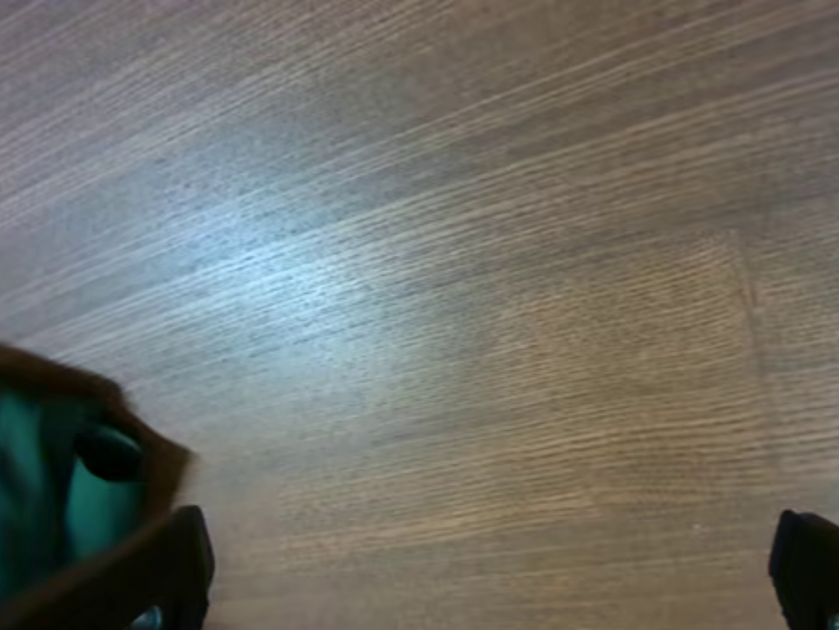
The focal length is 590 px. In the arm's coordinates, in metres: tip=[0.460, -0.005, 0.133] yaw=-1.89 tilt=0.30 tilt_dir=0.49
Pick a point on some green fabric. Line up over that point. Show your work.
Green fabric: pixel (35, 468)
Going straight down, the gripper lands at: (585, 333)
Offset right in the image ≈ -0.274 m
Offset up in the image ≈ -0.084 m
Image right, in the arm's axes = (cos(yaw), sin(yaw)) = (cos(-1.89), sin(-1.89)) = (-0.314, -0.949)
Image up, in the arm's axes = (-sin(yaw), cos(yaw)) = (0.949, -0.314)
Move = offset right · image right + offset up · image up = -0.274 · (-0.314, -0.949) + (-0.084) · (0.949, -0.314) = (0.006, 0.286) m
Goal = tip + move = (0.460, -0.005) + (0.006, 0.286) = (0.466, 0.281) m
Distance to move = √(0.006² + 0.286²) = 0.286 m
Already lined up (within 0.02 m)? 0.286 ≥ 0.02, so no
